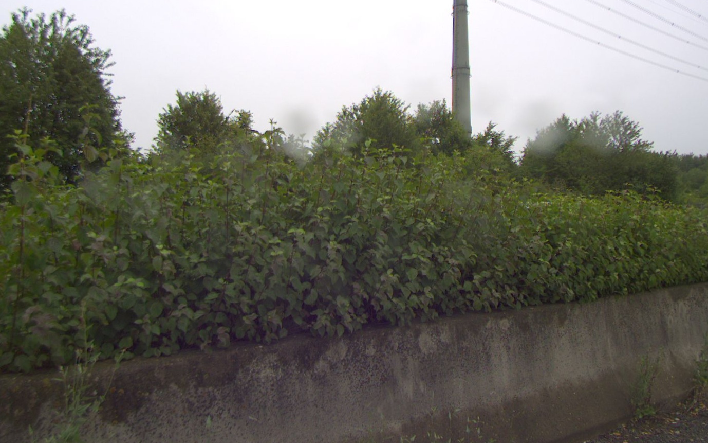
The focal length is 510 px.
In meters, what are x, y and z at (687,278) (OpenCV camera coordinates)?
(2.96, 0.48, 4.77)

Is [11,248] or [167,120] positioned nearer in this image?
[11,248]

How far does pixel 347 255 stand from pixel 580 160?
44059 millimetres

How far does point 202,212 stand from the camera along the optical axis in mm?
2590

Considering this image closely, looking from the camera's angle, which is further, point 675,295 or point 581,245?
point 675,295

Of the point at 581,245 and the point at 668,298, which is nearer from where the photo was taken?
the point at 581,245

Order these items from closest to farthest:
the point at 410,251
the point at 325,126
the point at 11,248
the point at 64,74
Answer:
the point at 11,248
the point at 410,251
the point at 64,74
the point at 325,126

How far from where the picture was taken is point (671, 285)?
178 inches

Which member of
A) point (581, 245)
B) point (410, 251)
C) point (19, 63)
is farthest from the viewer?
point (19, 63)

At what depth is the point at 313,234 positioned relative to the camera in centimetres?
259

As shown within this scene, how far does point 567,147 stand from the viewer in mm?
43770

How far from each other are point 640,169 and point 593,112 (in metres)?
7.19

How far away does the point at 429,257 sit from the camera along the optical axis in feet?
9.62

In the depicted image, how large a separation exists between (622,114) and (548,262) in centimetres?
4468

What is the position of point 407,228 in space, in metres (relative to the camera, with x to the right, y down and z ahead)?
(0.30, 0.04, 2.97)

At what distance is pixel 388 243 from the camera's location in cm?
309

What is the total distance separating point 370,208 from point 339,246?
0.41 meters

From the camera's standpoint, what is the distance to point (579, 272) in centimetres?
371

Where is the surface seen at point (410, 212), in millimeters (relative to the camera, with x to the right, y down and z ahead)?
(356, -58, 3286)

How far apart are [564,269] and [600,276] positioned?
29 cm

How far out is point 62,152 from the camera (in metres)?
23.5

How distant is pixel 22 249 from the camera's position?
2097 mm

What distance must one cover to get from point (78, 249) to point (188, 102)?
3140 centimetres
